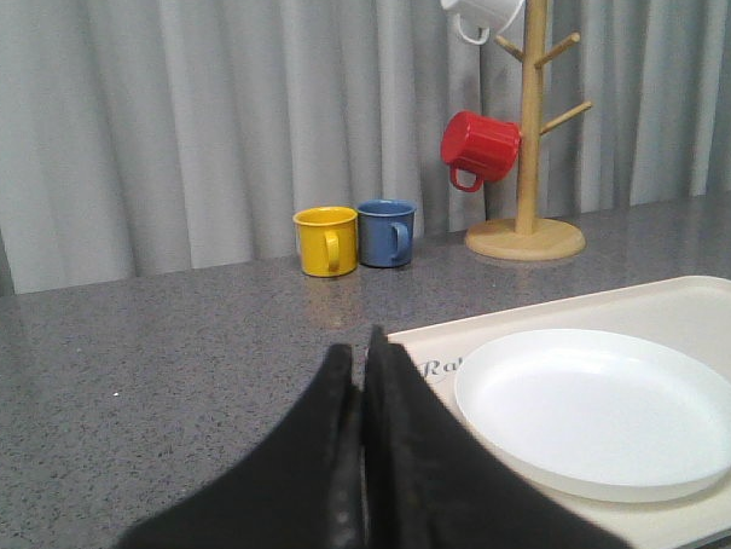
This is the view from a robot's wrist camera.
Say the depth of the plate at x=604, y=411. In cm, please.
41.3 cm
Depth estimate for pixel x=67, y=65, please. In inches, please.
25.3 in
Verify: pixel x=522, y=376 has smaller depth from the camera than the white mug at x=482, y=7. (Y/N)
Y
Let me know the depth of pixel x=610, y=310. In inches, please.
22.4 in
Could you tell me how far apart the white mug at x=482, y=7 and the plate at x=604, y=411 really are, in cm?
44.0 cm
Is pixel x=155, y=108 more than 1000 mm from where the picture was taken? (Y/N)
N
